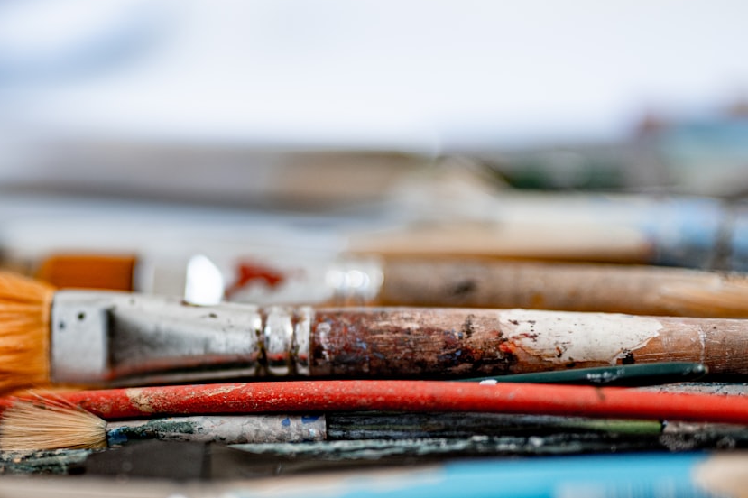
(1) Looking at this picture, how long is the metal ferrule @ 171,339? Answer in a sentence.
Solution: The estimated length of the metal ferrule @ 171,339 is 2.4 inches.
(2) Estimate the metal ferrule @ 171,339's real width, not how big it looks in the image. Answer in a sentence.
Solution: The width across the metal ferrule @ 171,339 works out to 0.8 inches.
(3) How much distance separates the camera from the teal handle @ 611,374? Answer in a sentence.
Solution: The teal handle @ 611,374 sits 7.9 inches from the camera.
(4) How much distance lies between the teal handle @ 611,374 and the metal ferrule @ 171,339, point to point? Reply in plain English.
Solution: Straight-line distance, the teal handle @ 611,374 to the metal ferrule @ 171,339: 4.0 inches.
